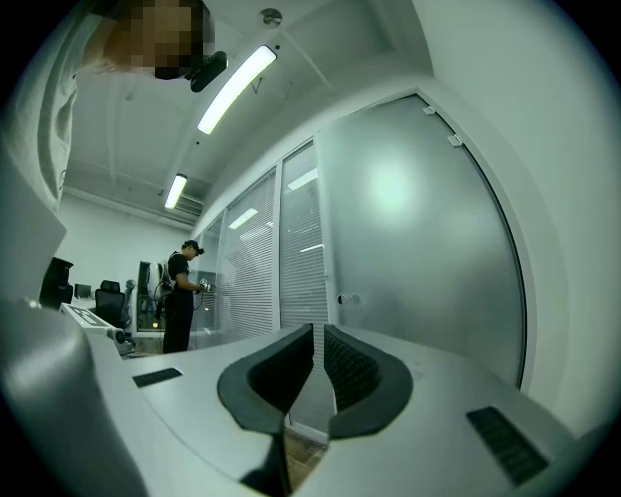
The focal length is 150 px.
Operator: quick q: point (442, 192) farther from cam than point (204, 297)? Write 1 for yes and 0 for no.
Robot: 0
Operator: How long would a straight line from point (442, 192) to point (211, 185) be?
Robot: 14.1 ft
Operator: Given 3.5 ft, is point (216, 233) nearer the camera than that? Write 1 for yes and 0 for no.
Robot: 0
